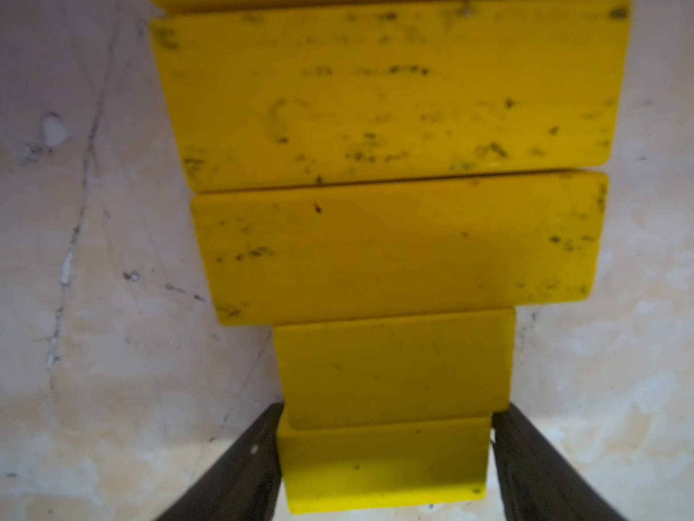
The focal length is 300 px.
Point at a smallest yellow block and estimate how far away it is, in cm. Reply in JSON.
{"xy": [384, 463], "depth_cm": 8.5}
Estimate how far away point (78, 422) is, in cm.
9.5
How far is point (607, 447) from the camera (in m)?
0.109
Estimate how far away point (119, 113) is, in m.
0.069
